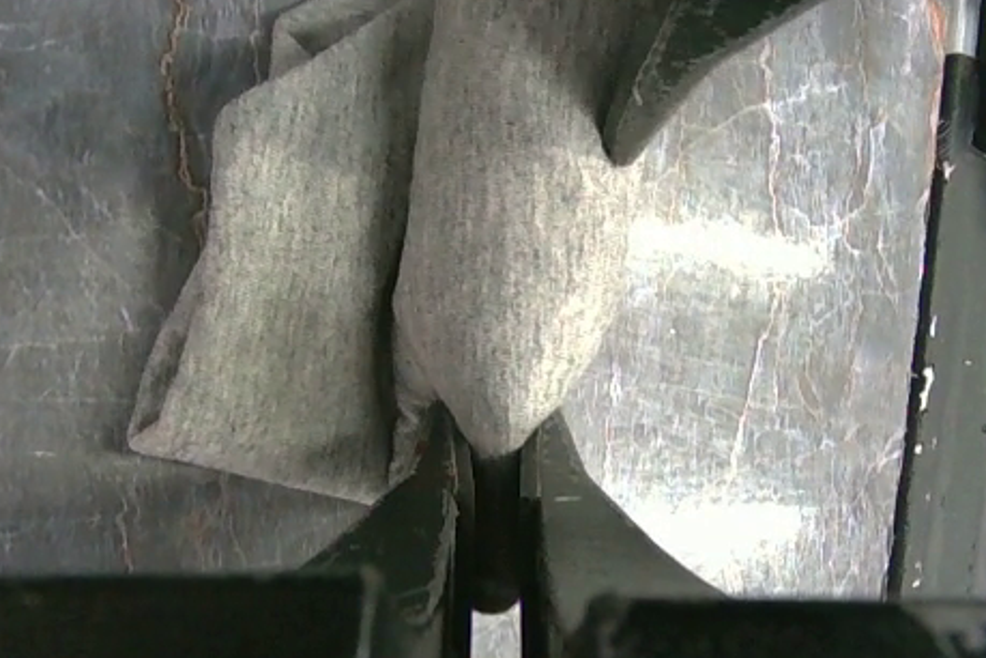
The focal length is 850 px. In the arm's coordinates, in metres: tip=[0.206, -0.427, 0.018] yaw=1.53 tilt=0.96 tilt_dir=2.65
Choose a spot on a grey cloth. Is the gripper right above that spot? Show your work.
Grey cloth: at (267, 385)
Spot straight below the gripper: (467, 411)
Offset right in the picture ≈ -0.041 m
Offset up in the picture ≈ 0.009 m
Picture right, in the arm's axes = (cos(yaw), sin(yaw)) = (cos(1.53), sin(1.53)) = (0.041, 0.999)
Picture up, in the arm's axes = (-sin(yaw), cos(yaw)) = (-0.999, 0.041)
Move = offset right · picture right + offset up · picture up = -0.041 · (0.041, 0.999) + 0.009 · (-0.999, 0.041) = (-0.011, -0.041) m
Goal = tip + move = (0.206, -0.427) + (-0.011, -0.041) = (0.195, -0.468) m
Length of the move = √((-0.011)² + (-0.041)²) = 0.042 m
Lined up (within 0.02 m)? 0.042 ≥ 0.02, so no
